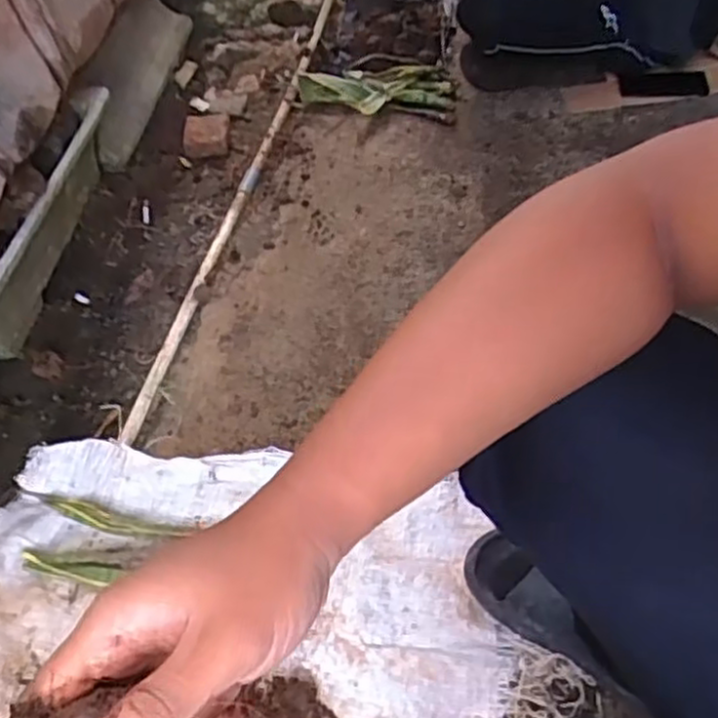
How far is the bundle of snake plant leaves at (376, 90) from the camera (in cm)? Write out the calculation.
Endpoints: (298, 79), (457, 96)
Real span ~ 32.3 cm
Span in pixels = sqrt((457 - 298)**2 + (96 - 79)**2) = 160 px
Focal length ~ 730 px
Depth = focal length * real span / span in pixels = 730 * 32.3 / 160 = 147.4 cm
